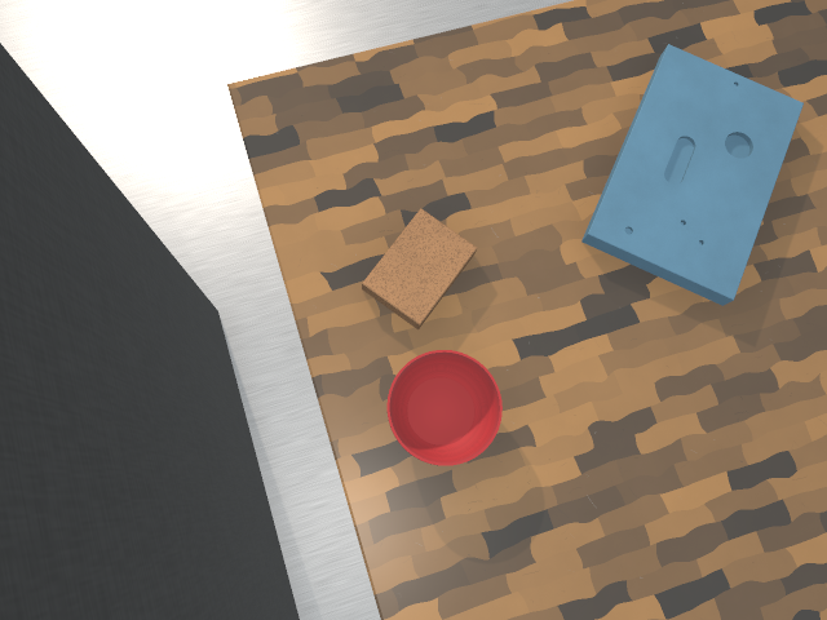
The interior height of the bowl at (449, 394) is 1.2 in.
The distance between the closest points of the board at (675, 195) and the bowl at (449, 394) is 5.8 in.
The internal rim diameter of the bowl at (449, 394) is 3.3 in.
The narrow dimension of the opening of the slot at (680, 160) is 0.7 in.
